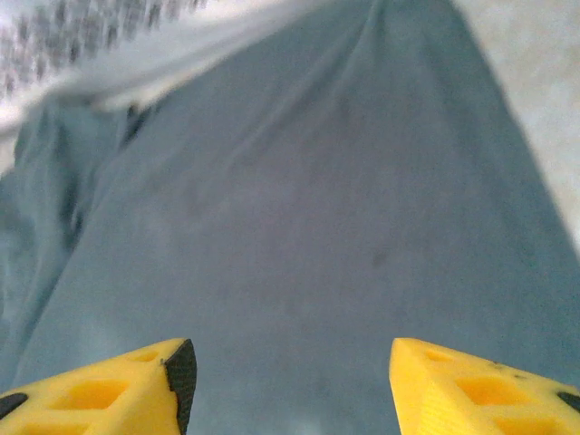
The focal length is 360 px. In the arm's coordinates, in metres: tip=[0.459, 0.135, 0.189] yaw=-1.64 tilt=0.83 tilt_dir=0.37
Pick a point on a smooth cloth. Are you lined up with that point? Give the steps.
Smooth cloth: at (317, 226)
Going straight down, the gripper lands at: (396, 335)
Error right in the picture ~ -0.055 m
Error up in the picture ~ 0.085 m
Picture right, in the arm's axes = (cos(yaw), sin(yaw)) = (cos(-1.64), sin(-1.64)) = (-0.069, -0.998)
Picture up, in the arm's axes = (-sin(yaw), cos(yaw)) = (0.998, -0.069)
Move = error right * picture right + error up * picture up = -0.055 * (-0.069, -0.998) + 0.085 * (0.998, -0.069) = (0.089, 0.049) m
New position = tip + move = (0.459, 0.135) + (0.089, 0.049) = (0.548, 0.184) m
Length of the move = sqrt(0.089**2 + 0.049**2) = 0.102 m
Lined up (within 0.02 m)? 0.102 >= 0.02, so no
